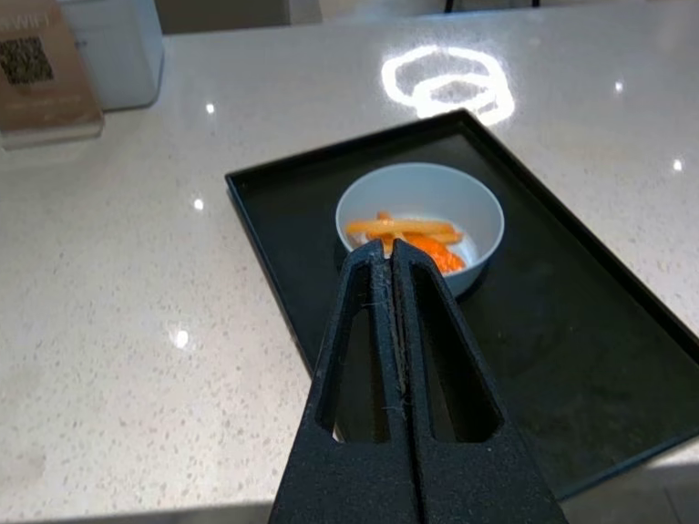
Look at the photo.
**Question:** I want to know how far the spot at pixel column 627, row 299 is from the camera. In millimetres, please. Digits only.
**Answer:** 430

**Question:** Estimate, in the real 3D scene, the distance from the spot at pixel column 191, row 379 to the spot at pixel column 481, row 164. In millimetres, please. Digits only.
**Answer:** 316

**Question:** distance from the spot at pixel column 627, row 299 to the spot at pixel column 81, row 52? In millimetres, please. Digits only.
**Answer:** 526

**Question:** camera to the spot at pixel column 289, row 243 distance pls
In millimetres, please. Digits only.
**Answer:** 477

